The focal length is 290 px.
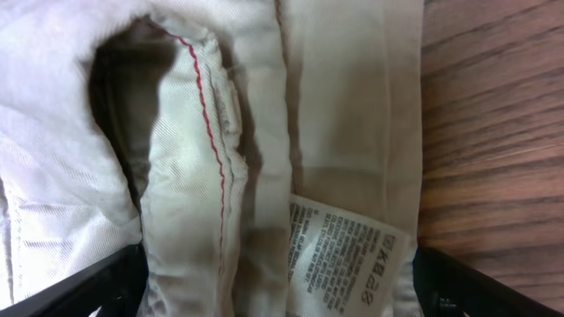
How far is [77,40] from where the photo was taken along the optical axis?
0.230ft

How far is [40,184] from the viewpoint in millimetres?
94

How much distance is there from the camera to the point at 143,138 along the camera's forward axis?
3.48 inches

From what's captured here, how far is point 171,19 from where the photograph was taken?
0.075 meters

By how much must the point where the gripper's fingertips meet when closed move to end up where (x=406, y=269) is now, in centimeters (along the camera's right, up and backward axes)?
(4.3, -0.2, 0.0)

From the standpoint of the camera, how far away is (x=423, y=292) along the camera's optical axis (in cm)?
8.9

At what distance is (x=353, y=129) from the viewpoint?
0.086 m

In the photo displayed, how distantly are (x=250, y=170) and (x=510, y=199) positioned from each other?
0.268 feet

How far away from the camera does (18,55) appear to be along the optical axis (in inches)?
2.79

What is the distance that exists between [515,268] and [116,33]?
14.0cm

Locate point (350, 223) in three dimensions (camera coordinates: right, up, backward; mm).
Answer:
(21, -20, -85)

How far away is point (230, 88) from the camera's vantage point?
0.082m

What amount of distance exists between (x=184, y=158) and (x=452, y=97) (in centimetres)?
8.1

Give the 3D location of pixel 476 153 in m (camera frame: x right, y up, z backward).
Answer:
(0.060, 0.001, -0.087)

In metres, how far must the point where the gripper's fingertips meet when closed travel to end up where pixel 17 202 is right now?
0.094

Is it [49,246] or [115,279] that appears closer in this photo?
[115,279]

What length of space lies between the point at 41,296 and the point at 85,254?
0.037 metres

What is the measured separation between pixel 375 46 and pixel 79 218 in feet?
0.361

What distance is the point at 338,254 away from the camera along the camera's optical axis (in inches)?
3.36

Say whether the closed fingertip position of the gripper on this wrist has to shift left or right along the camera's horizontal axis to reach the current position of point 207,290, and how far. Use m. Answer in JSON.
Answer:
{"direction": "left", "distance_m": 0.022}

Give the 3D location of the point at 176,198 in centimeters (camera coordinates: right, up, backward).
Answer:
(-3.1, -1.2, -8.5)

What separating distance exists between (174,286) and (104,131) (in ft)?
0.175
